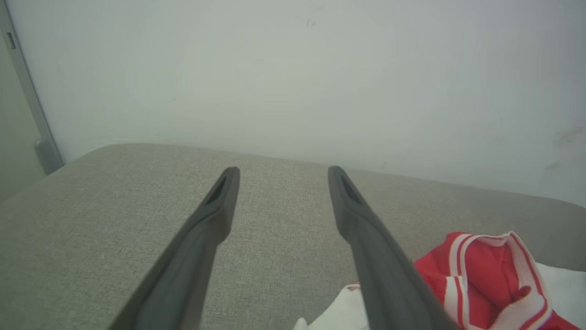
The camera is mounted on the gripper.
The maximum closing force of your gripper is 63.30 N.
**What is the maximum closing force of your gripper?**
My gripper's maximum closing force is 63.30 N.

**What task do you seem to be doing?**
I seem to be handling a piece of cloth, perhaps to pick it up or fold it, though the exact task isn't clear.

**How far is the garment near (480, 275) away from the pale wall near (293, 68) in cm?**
47.6

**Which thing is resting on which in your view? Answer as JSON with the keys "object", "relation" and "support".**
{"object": "red and white fabric", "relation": "on", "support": "grey textured surface"}

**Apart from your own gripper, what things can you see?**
I can see a crumpled red and white piece of fabric, a grey textured surface, a pale wall and part of a light panel with a frame at the left.

